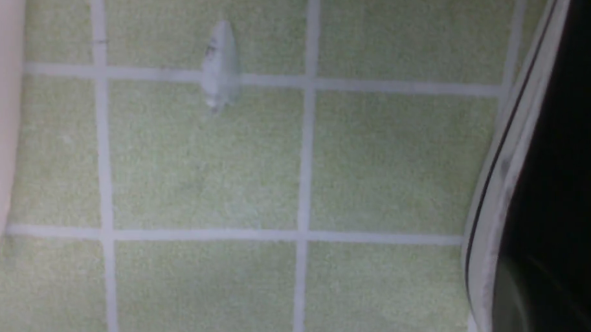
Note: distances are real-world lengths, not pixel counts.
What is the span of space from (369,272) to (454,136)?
0.146 ft

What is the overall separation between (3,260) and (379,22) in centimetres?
11.6

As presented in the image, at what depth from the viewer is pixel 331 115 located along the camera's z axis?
0.152 metres

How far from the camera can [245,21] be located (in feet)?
0.474

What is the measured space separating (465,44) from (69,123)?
0.102 m

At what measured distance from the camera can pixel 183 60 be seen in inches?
5.75

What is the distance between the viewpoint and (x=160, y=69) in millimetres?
146

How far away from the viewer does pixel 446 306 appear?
0.551 feet

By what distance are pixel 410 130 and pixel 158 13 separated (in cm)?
7.0

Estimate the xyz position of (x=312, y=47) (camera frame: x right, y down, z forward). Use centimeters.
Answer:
(0.4, -3.0, 14.7)

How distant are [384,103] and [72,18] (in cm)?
8.0

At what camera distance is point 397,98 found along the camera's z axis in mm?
151

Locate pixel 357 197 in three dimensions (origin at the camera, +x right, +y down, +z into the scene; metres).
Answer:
(0.017, 0.008, 0.158)

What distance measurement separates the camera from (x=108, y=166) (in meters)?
0.152

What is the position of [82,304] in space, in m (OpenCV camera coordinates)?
(-0.058, 0.038, 0.162)

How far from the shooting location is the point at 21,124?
14.8cm

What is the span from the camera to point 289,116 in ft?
0.496

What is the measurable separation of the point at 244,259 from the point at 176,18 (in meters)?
0.066
